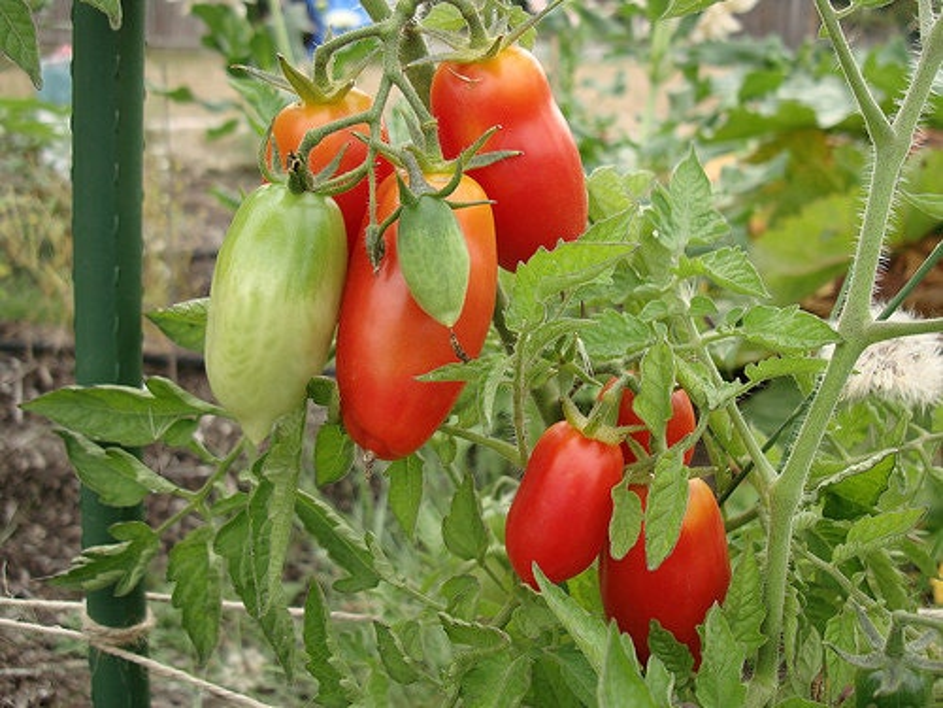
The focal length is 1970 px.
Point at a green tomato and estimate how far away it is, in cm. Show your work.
Position in the image: (274, 304)
Edges: (248, 437), (297, 193)
Span in pixels = √((297 - 248)² + (437 - 193)²) = 249 px
True span ≈ 6.8 cm
Depth = focal length × true span / span in pixels = 1970 × 6.8 / 249 = 53.8 cm
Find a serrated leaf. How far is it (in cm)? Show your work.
Position in the image: (121, 410)
Edges: (25, 408), (221, 410)
Span in pixels = √((221 - 25)² + (410 - 408)²) = 196 px
True span ≈ 6.7 cm
Depth = focal length × true span / span in pixels = 1970 × 6.7 / 196 = 67.3 cm
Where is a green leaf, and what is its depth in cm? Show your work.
Position in the image: (280, 501)
Edges: (266, 610), (291, 414)
Span in pixels = √((291 - 266)² + (610 - 414)²) = 198 px
True span ≈ 5.9 cm
Depth = focal length × true span / span in pixels = 1970 × 5.9 / 198 = 58.7 cm
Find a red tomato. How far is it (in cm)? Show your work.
Position in the image: (408, 333)
Edges: (374, 454), (464, 178)
Span in pixels = √((464 - 374)² + (454 - 178)²) = 290 px
True span ≈ 8.0 cm
Depth = focal length × true span / span in pixels = 1970 × 8.0 / 290 = 54.3 cm
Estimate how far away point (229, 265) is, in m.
0.542
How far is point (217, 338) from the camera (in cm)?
54.3
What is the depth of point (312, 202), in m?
0.543
